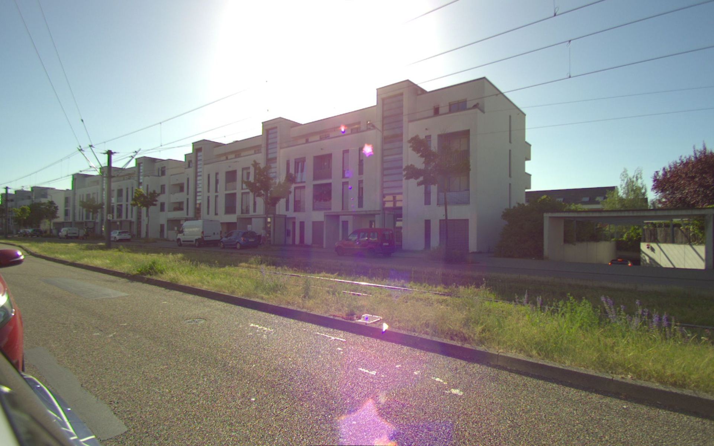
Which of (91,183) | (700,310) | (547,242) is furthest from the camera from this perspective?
(91,183)

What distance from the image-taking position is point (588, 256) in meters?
26.6

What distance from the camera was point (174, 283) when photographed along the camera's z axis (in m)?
8.96

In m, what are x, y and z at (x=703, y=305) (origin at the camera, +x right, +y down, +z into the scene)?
(7.18, 1.66, 7.57)

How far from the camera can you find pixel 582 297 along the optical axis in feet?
27.9

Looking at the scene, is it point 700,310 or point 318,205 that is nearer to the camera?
point 700,310

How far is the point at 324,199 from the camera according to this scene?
3467 centimetres

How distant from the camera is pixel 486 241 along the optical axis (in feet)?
87.9

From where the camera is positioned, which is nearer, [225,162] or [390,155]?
[390,155]

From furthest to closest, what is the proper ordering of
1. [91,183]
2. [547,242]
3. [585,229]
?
[91,183] > [585,229] > [547,242]

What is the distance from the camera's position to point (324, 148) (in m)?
35.0

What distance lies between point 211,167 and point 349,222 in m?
24.2

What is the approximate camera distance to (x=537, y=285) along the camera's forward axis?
33.6ft

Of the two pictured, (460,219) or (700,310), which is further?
(460,219)

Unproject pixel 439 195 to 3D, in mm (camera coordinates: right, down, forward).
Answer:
(6491, -1865, 27434)

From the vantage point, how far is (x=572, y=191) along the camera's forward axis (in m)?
67.2

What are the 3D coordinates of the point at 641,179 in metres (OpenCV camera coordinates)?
(38.61, -5.45, 49.36)

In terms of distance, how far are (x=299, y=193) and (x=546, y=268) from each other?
83.1 ft

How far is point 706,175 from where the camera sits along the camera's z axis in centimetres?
2161

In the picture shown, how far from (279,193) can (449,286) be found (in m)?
20.5

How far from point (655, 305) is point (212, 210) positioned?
46.5 m

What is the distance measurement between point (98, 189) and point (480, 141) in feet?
245

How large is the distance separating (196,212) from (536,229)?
43.7m
